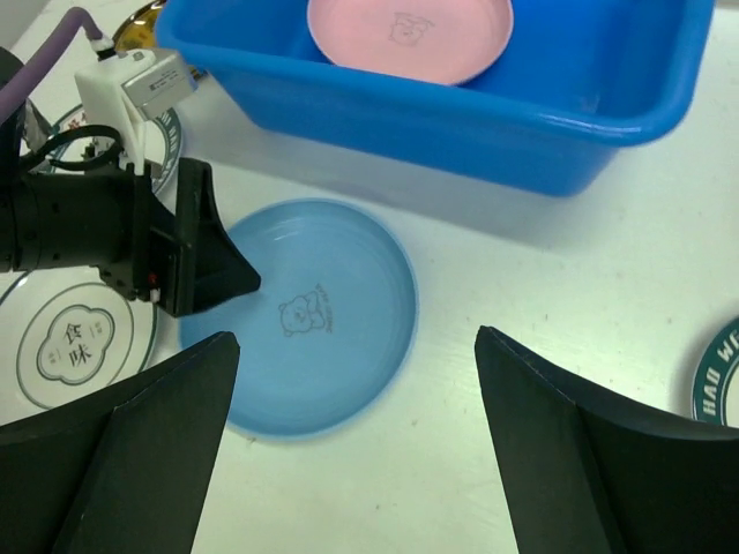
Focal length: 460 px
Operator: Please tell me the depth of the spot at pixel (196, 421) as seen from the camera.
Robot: 11.4 centimeters
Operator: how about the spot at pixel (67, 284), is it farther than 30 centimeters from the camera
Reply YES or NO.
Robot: YES
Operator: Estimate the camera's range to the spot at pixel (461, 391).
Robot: 34.1 centimeters
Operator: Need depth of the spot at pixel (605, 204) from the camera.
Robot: 37.6 centimeters
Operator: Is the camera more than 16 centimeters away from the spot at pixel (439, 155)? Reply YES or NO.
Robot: YES
